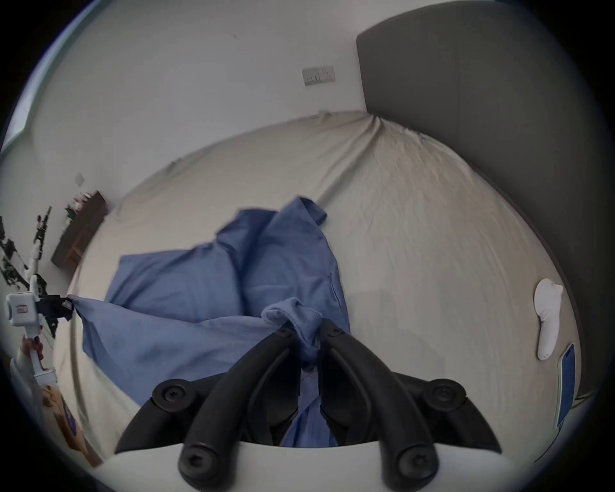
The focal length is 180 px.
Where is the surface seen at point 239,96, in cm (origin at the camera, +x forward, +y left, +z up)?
(73.6, 37.5, 83.0)

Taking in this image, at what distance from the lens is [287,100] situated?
0.800 metres

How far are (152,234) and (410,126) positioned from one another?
36.83 inches

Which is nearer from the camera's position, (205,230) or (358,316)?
(358,316)

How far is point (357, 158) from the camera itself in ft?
1.320

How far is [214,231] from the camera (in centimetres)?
32.7

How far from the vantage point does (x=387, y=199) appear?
0.290 metres

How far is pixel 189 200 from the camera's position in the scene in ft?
1.500

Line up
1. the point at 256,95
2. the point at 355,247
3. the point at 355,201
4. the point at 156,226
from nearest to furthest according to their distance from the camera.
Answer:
the point at 355,247
the point at 355,201
the point at 156,226
the point at 256,95

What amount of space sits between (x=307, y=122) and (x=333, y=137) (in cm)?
35.5

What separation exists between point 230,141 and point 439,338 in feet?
3.615

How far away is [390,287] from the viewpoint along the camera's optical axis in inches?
7.61

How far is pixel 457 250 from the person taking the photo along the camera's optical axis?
0.200 metres

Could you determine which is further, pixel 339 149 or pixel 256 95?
pixel 256 95

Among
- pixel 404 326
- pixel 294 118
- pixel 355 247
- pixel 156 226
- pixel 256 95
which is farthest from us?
pixel 294 118

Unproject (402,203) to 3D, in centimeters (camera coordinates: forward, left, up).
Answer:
(27.8, -16.2, 7.4)

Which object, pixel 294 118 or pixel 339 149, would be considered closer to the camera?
pixel 339 149

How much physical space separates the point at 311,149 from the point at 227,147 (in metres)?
0.511

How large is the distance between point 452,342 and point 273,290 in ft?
0.709

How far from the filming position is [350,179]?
0.347 m

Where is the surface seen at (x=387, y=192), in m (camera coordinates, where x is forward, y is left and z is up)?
(0.301, -0.146, 0.097)

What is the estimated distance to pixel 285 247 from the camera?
0.831 feet

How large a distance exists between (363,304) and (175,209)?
0.551 m
